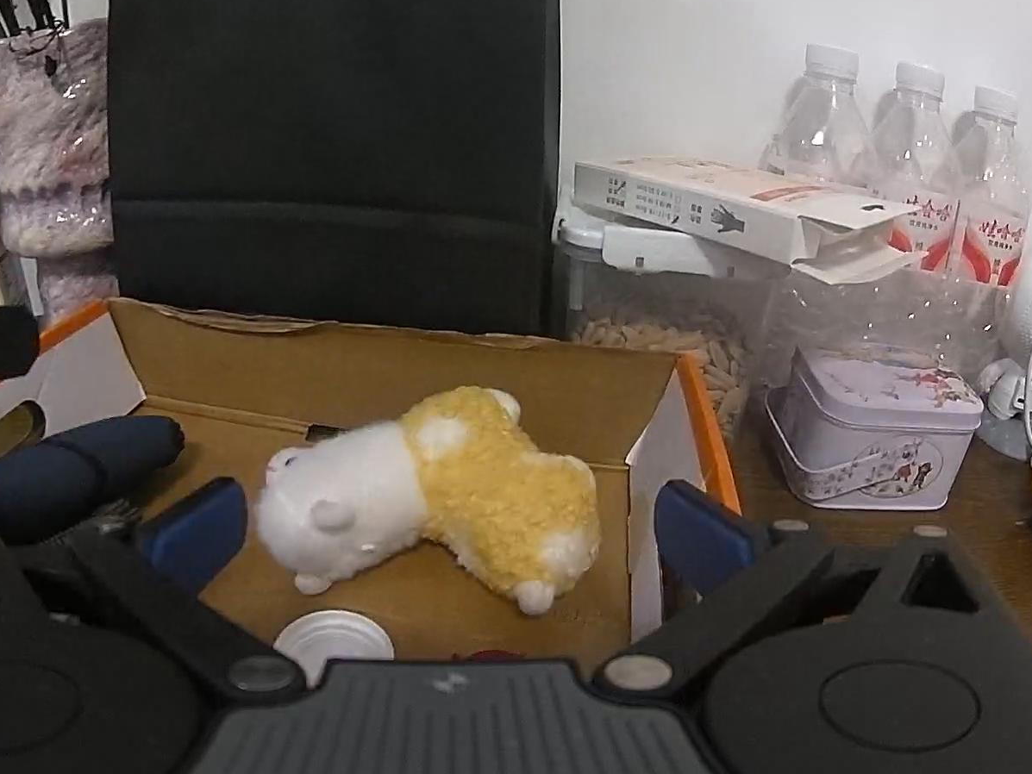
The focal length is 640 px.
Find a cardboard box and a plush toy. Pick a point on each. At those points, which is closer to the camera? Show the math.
Cardboard box: pixel (827, 231), depth ≈ 21.6 cm
Plush toy: pixel (453, 472), depth ≈ 24.0 cm
Compare the depths: 21.6 < 24.0
Closer to the camera: cardboard box
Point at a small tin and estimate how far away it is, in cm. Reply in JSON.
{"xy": [870, 433], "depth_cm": 25.9}
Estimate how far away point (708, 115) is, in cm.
35.0
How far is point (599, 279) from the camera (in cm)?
29.7
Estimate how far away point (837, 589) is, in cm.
7.3
